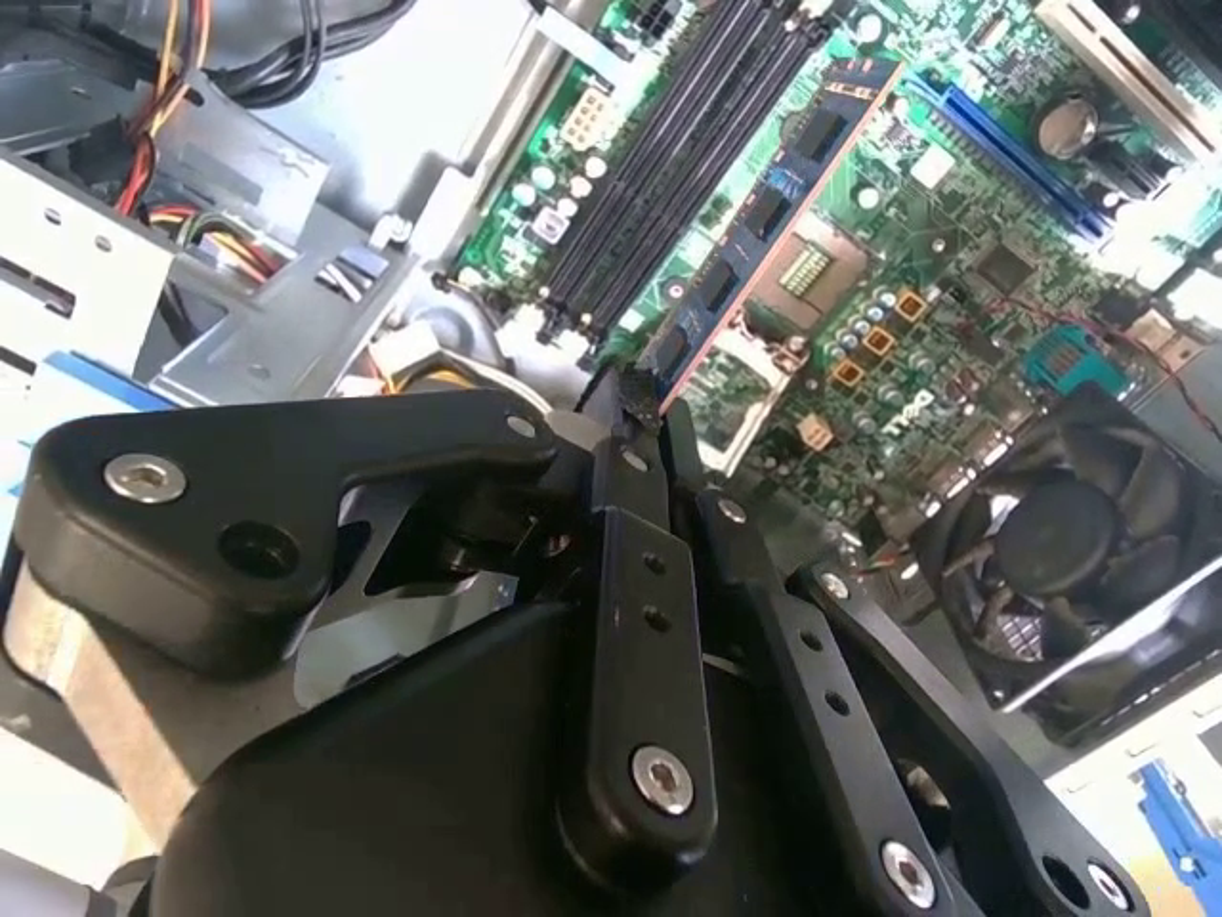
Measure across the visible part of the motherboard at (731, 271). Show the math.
Physical size: about 30.3 cm
Opposite edges: (457, 271), (1203, 271)
Size in the image = 1203 - 457 = 746 px
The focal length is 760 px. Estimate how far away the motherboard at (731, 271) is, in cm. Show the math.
Distance = focal length * physical size / size in the image = 760 * 30.3 / 746 = 30.9 cm
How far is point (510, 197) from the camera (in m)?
0.293
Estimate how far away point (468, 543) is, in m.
0.109
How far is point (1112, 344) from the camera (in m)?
0.298
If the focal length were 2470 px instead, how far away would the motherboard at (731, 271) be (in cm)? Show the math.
Distance = focal length * physical size / size in the image = 2470 * 30.3 / 746 = 100.3 cm
